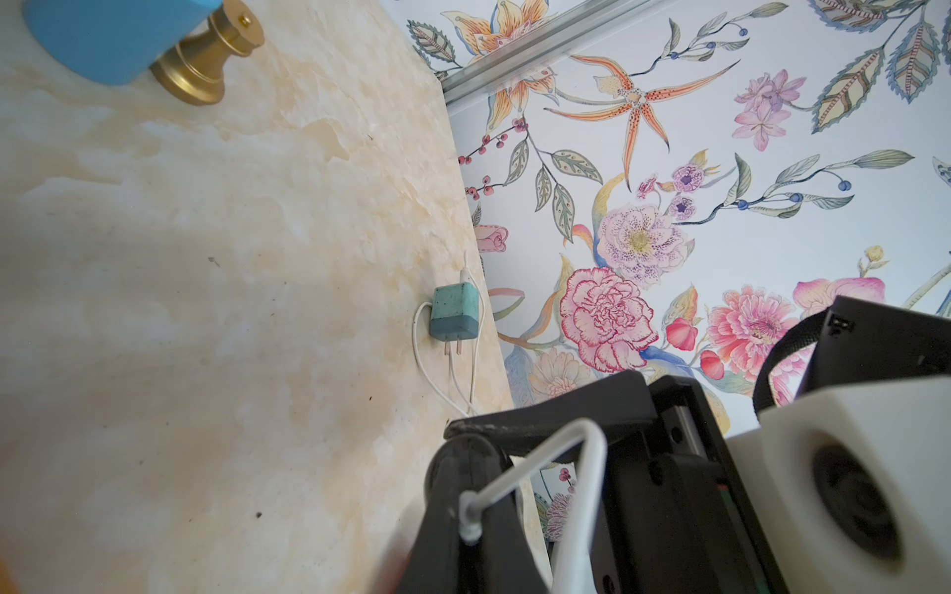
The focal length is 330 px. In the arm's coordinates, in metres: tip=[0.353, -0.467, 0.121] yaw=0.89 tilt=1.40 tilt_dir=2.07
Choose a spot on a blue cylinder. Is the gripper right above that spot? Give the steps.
Blue cylinder: at (104, 38)
Spot straight below the gripper: (471, 478)
Error right in the picture ≈ -0.113 m
Error up in the picture ≈ 0.112 m
Picture right, in the arm's axes = (cos(yaw), sin(yaw)) = (cos(0.89), sin(0.89)) = (0.629, 0.777)
Picture up, in the arm's axes = (-sin(yaw), cos(yaw)) = (-0.777, 0.629)
Move = error right × picture right + error up × picture up = -0.113 × (0.629, 0.777) + 0.112 × (-0.777, 0.629) = (-0.158, -0.017) m
New position = tip + move = (0.353, -0.467) + (-0.158, -0.017) = (0.195, -0.484) m
Length of the move = √((-0.158)² + (-0.017)²) = 0.159 m
Lined up (within 0.02 m)? 0.159 ≥ 0.02, so no
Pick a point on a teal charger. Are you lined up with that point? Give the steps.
Teal charger: at (453, 320)
Spot straight below the gripper: (471, 478)
Error right in the picture ≈ 0.127 m, after correcting for the viewing angle (in raw pixels, the point is left of the landing spot)
Error up in the picture ≈ 0.149 m
Picture right, in the arm's axes = (cos(yaw), sin(yaw)) = (cos(0.89), sin(0.89)) = (0.629, 0.777)
Picture up, in the arm's axes = (-sin(yaw), cos(yaw)) = (-0.777, 0.629)
Move = error right × picture right + error up × picture up = 0.127 × (0.629, 0.777) + 0.149 × (-0.777, 0.629) = (-0.036, 0.192) m
New position = tip + move = (0.353, -0.467) + (-0.036, 0.192) = (0.317, -0.275) m
Length of the move = √((-0.036)² + 0.192²) = 0.195 m
Lined up (within 0.02 m)? 0.195 ≥ 0.02, so no
